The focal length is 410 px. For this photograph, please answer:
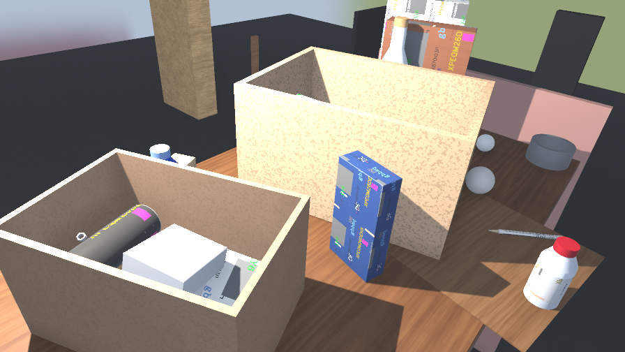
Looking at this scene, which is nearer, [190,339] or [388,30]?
[190,339]

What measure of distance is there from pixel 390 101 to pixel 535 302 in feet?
1.573

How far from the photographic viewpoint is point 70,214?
52.9 centimetres

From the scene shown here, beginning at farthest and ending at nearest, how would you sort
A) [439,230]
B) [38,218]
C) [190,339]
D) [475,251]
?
1. [475,251]
2. [439,230]
3. [38,218]
4. [190,339]

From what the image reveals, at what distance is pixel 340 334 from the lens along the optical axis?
0.546m

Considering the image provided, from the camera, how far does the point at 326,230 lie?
28.60 inches

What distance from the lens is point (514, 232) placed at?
73.9 cm

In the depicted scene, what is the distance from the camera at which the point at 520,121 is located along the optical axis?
1122 millimetres

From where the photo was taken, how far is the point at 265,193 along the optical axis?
53.0cm

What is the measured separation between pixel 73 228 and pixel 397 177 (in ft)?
1.436

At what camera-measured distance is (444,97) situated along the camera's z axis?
834 millimetres

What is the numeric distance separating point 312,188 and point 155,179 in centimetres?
26.7

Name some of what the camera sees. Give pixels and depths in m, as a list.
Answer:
- pencil [525,234]: 0.738 m
- ball [480,179]: 0.819 m
- bottle [552,274]: 0.570 m

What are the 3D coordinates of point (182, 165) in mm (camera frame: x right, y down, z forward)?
(-180, -14, 562)

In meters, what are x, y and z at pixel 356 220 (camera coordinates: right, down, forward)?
(0.065, 0.066, 0.602)

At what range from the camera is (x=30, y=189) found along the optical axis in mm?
2211

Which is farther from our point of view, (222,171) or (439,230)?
(222,171)

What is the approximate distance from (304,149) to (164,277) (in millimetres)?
328
